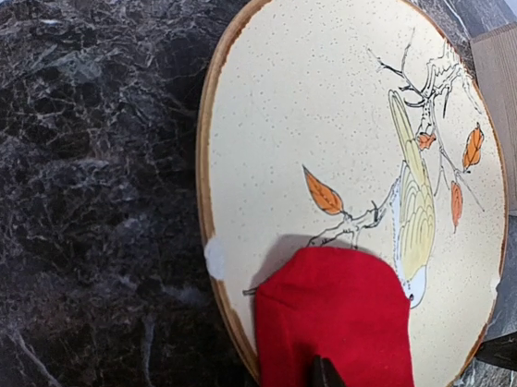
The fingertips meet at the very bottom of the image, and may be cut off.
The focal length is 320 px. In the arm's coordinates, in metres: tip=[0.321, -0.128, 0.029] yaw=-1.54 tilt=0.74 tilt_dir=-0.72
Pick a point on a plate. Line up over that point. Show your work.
Plate: at (347, 136)
Going straight down, the gripper lands at: (285, 369)
Offset right in the image ≈ 0.034 m
Offset up in the image ≈ 0.081 m
Image right, in the arm's axes = (cos(yaw), sin(yaw)) = (cos(-1.54), sin(-1.54)) = (0.031, -1.000)
Image up, in the arm's axes = (-sin(yaw), cos(yaw)) = (1.000, 0.031)
Move = offset right × image right + offset up × image up = 0.034 × (0.031, -1.000) + 0.081 × (1.000, 0.031) = (0.082, -0.031) m
Goal = tip + move = (0.321, -0.128) + (0.082, -0.031) = (0.403, -0.159) m
Length of the move = √(0.082² + (-0.031)²) = 0.088 m
Lined up before the move (within 0.02 m)? 0.088 ≥ 0.02, so no
